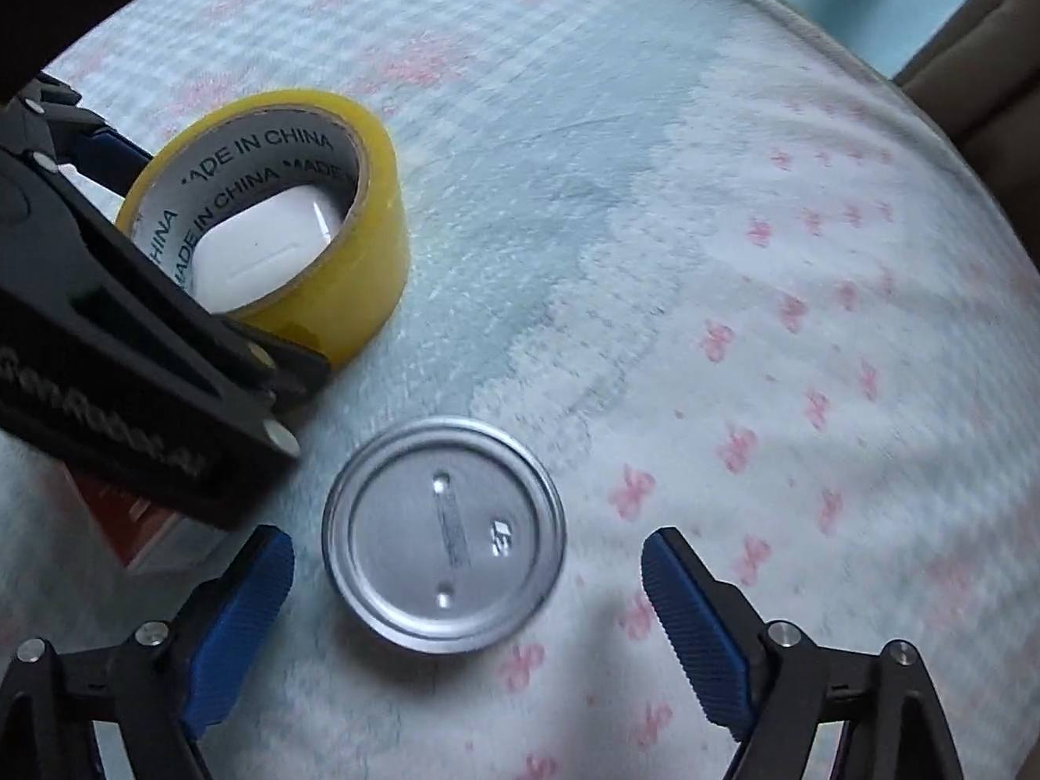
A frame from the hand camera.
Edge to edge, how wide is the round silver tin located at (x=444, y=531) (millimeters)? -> About 52 millimeters
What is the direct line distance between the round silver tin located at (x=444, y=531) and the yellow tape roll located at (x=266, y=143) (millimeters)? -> About 134 millimeters
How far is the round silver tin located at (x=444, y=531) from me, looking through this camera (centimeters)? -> About 9.8 centimeters
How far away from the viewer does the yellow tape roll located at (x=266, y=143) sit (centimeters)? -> About 13.3 centimeters
